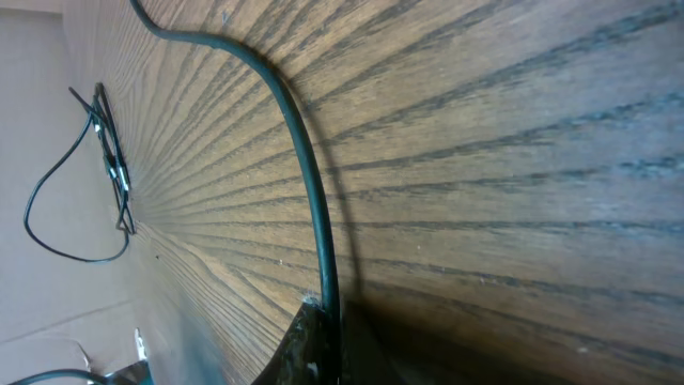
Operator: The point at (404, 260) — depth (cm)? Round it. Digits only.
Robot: 8
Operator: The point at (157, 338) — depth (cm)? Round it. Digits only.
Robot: 52
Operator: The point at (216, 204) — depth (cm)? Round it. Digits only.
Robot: 17
